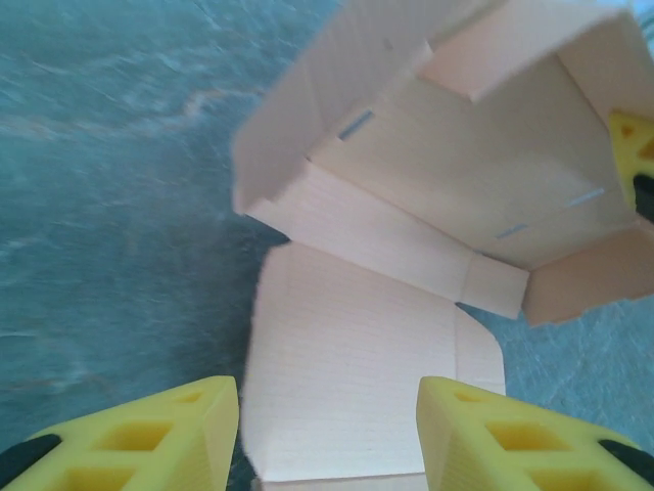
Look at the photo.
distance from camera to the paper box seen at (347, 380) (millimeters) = 201
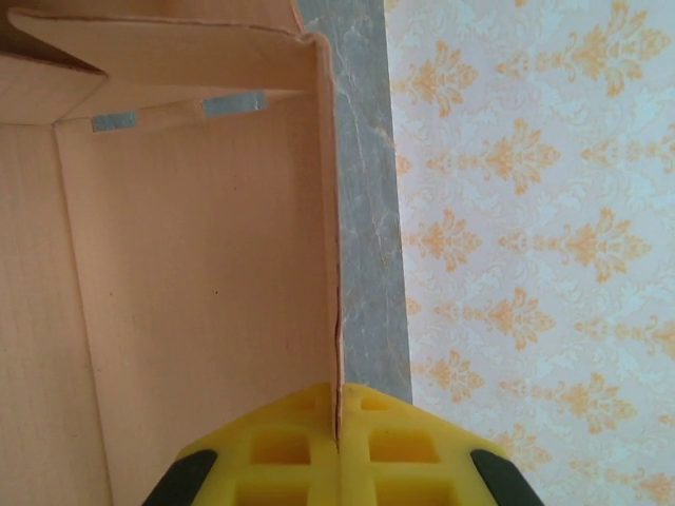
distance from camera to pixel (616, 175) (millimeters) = 305
